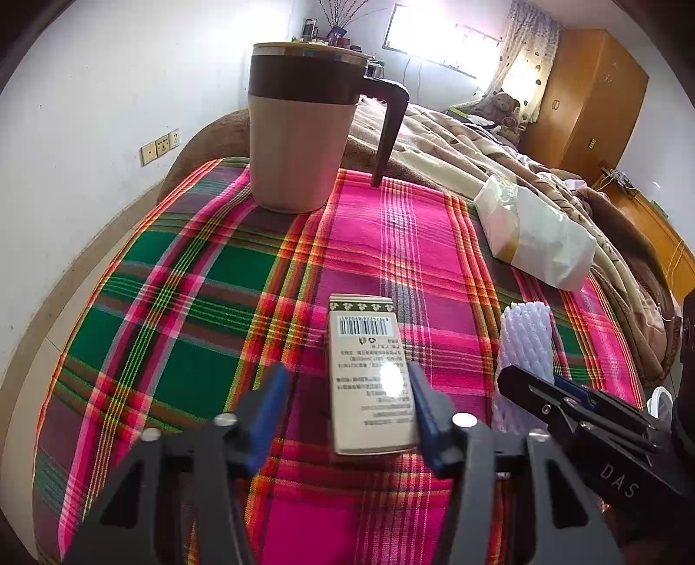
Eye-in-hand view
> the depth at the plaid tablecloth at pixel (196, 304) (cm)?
13.3 cm
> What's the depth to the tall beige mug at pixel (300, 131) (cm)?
15.2 cm
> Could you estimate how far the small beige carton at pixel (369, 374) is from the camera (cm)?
9.7 cm
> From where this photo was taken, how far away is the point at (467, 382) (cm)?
13.9 cm
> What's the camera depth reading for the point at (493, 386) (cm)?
14.1 cm
